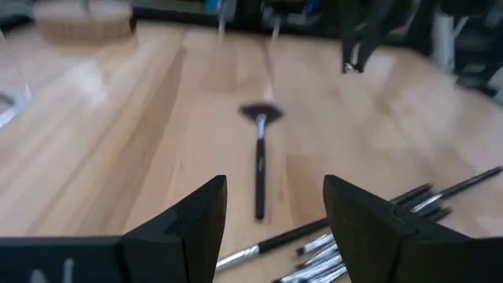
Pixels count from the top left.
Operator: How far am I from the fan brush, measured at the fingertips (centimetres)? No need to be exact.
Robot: about 10 cm
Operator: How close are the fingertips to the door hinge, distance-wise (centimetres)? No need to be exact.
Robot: not in the image
